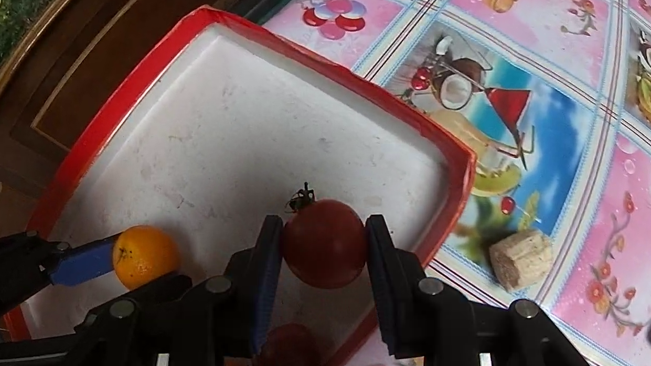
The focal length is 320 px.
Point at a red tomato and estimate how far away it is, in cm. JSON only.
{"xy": [324, 243], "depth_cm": 10.4}
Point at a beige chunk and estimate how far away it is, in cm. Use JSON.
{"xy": [521, 259], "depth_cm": 11.0}
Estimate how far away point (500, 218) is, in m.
0.140
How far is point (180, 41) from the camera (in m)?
0.199
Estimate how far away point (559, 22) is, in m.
0.181
